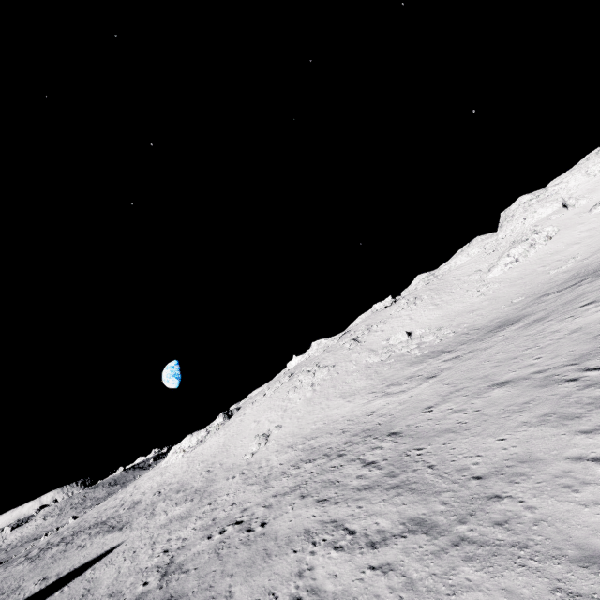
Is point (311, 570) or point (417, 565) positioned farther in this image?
point (311, 570)

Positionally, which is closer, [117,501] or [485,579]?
[485,579]

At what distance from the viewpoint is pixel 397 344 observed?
38406 mm

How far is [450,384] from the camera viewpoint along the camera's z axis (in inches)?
805

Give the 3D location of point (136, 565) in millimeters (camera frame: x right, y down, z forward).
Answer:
(-11290, 18342, 20703)

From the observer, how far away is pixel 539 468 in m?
9.78

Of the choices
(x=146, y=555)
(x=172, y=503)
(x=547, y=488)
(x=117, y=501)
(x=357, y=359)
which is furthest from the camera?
(x=117, y=501)

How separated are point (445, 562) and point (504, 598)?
5.67 ft

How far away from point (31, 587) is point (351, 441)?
3059 cm

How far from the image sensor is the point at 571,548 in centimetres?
705

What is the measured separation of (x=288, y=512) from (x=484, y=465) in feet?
32.7

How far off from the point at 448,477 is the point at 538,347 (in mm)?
11832

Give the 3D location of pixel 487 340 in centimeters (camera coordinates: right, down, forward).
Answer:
(1602, 349, 2570)

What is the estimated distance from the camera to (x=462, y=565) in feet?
26.1

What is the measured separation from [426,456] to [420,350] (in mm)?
22026

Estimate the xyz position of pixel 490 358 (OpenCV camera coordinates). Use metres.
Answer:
(13.33, 4.10, 20.97)

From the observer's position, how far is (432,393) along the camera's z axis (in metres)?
20.8

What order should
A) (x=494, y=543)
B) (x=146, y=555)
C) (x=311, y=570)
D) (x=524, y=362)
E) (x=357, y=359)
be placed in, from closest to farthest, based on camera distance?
(x=494, y=543) < (x=311, y=570) < (x=524, y=362) < (x=146, y=555) < (x=357, y=359)

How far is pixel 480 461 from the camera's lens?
11.5 m

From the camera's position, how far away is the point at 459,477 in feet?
36.9

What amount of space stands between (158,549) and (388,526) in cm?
1956

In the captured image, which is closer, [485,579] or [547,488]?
[485,579]

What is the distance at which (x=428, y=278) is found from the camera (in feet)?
205
